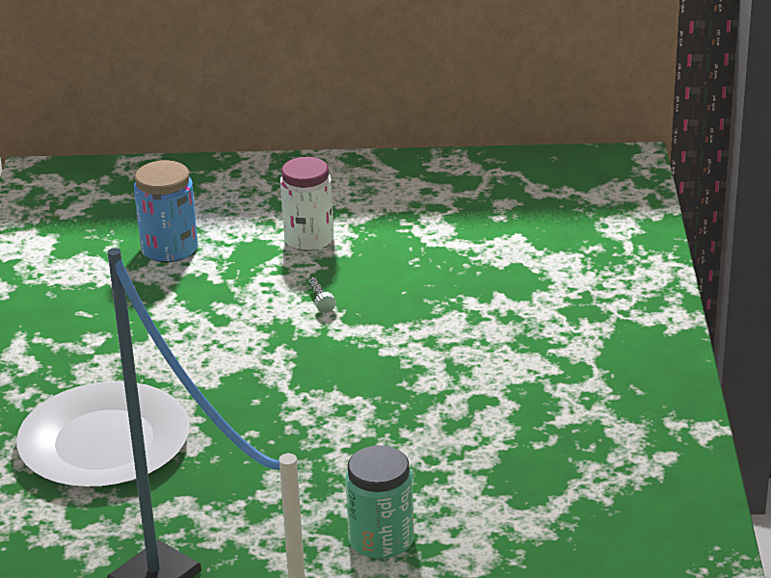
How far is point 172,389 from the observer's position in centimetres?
262.7

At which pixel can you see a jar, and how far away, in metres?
(306, 203), 2.855 metres

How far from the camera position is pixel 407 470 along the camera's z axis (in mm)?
2283

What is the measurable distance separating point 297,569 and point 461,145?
3.962ft

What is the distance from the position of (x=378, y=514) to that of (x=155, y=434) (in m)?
0.389

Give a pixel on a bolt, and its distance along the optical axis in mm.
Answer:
(322, 298), 2753 mm

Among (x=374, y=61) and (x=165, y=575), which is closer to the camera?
(x=165, y=575)

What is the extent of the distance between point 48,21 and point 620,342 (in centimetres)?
103.5

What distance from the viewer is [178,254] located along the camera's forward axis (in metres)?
2.883

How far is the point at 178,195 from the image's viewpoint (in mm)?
2835

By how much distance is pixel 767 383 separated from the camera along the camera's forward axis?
3519 mm

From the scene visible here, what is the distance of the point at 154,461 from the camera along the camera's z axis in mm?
2477

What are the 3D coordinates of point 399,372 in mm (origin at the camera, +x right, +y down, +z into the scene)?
(19, 112, 2644)

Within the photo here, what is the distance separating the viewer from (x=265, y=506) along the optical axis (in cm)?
241.8

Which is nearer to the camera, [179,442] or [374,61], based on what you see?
[179,442]

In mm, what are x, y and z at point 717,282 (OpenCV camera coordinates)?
(596, -11, 3530)

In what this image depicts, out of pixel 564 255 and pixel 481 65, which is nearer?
pixel 564 255

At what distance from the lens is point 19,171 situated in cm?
313.2

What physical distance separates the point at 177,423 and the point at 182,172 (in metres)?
0.461
